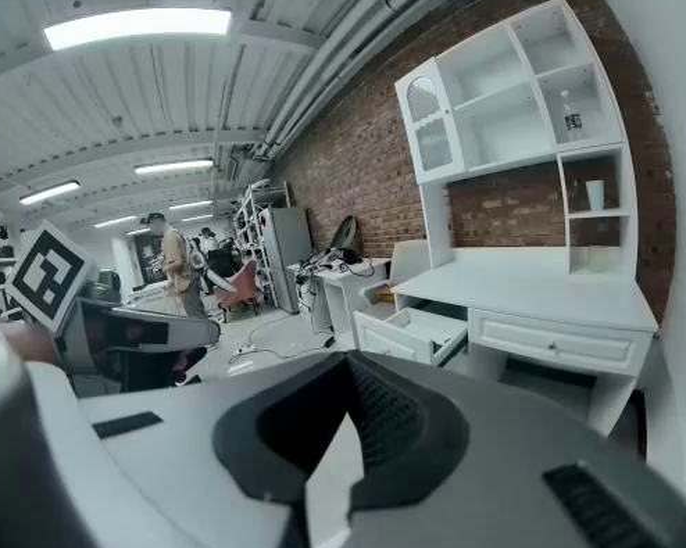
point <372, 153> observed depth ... 168 cm
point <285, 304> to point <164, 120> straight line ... 303 cm
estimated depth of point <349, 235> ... 206 cm
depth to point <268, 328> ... 262 cm
